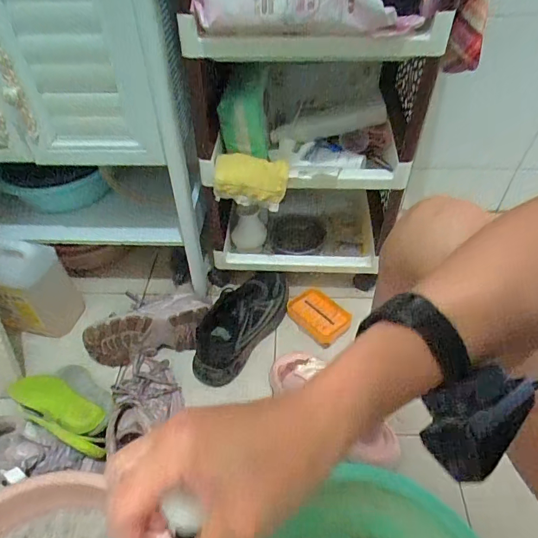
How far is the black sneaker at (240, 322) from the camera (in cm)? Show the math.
Edges: (284, 273), (197, 379)
Real span across the line of sight ~ 26.6 cm
Apparent span = sqrt((284 - 197)**2 + (379 - 273)**2) = 137 px
Focal length ~ 420 px
Depth = focal length * real span / apparent span = 420 * 26.6 / 137 = 81.5 cm
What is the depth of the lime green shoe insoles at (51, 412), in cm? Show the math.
Edges: (8, 388), (105, 453)
Real span across the line of sight ~ 18.9 cm
Apparent span = sqrt((105 - 8)**2 + (453 - 388)**2) = 117 px
Depth = focal length * real span / apparent span = 420 * 18.9 / 117 = 67.8 cm
